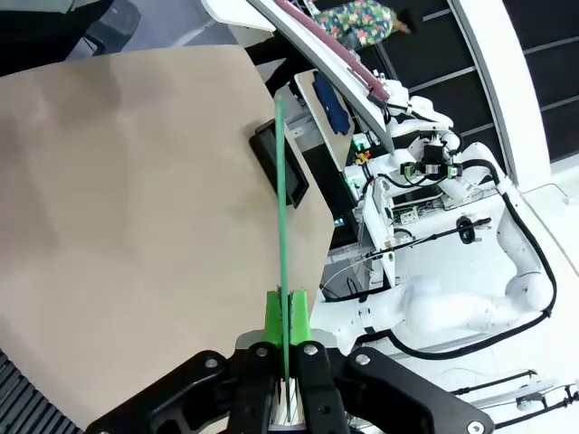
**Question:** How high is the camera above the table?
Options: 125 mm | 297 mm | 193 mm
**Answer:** 297 mm

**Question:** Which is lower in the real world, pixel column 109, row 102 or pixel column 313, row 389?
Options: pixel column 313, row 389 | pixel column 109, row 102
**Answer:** pixel column 109, row 102

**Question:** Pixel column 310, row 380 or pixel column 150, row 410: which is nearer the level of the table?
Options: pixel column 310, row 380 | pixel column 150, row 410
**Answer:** pixel column 150, row 410

